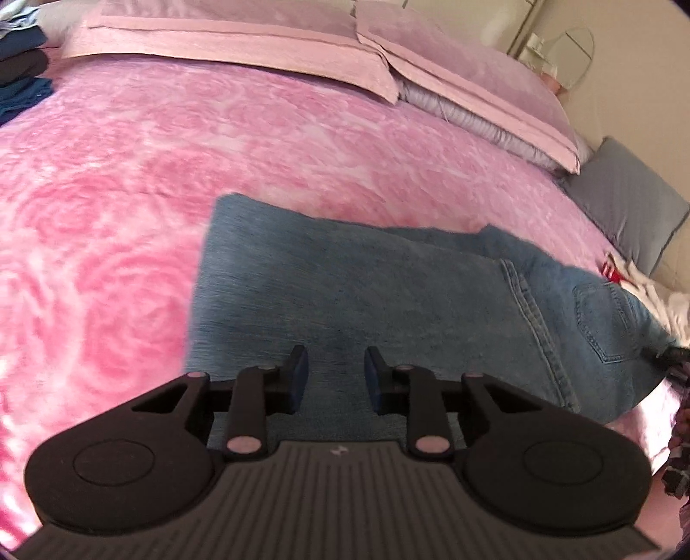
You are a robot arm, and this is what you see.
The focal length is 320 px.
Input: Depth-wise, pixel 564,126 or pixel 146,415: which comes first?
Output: pixel 146,415
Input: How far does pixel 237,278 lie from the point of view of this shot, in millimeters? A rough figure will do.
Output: 192
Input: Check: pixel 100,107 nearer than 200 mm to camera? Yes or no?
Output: No
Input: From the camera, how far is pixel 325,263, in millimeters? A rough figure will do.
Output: 226
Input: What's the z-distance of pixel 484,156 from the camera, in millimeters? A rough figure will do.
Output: 640
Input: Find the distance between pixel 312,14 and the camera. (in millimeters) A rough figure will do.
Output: 498
